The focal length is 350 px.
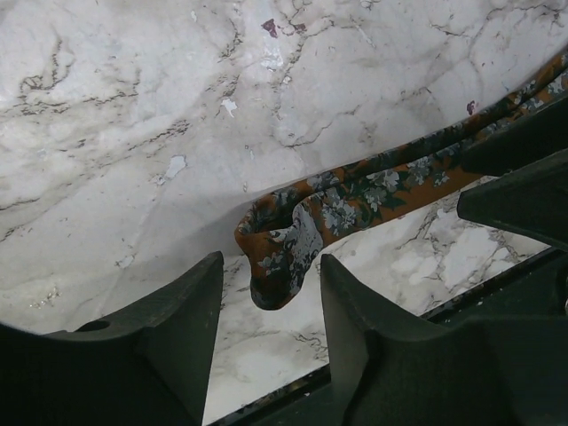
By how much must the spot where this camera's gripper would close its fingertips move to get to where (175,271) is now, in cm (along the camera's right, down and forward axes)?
(-5.3, 1.0, 3.6)

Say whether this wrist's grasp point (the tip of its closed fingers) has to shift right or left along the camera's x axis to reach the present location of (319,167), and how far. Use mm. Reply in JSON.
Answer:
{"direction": "right", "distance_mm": 26}

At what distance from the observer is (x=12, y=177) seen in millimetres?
150

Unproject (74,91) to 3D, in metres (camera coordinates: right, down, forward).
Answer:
(-0.094, -0.056, 0.152)

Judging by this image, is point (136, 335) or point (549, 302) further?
point (549, 302)

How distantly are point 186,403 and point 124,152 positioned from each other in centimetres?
11.9

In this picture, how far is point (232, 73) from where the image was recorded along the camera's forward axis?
0.580 feet

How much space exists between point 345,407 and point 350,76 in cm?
17.6

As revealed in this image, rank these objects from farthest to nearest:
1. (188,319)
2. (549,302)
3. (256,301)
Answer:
(549,302), (256,301), (188,319)

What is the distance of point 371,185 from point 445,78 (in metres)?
0.09

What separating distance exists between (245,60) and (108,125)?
74 millimetres

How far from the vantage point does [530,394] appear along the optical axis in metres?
0.03

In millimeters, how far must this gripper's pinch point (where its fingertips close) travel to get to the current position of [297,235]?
17

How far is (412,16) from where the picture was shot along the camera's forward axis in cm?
21.1

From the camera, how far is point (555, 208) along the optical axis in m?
0.14

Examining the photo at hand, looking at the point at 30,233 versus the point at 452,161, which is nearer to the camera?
the point at 30,233

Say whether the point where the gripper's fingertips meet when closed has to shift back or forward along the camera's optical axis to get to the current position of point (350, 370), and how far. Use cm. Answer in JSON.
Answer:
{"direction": "back", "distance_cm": 6.9}

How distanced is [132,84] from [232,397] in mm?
184

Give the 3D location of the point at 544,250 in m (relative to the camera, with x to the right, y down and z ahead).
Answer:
(0.231, 0.030, 0.308)

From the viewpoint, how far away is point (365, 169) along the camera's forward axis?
211 millimetres

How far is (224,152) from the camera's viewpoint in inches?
7.20

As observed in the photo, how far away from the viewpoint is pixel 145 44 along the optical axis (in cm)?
15.9

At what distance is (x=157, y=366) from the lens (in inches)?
2.88

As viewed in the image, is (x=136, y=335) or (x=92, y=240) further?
(x=92, y=240)

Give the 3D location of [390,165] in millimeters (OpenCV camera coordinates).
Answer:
(65, -32, 216)

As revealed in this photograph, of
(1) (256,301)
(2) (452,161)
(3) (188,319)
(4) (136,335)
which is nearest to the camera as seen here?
(4) (136,335)
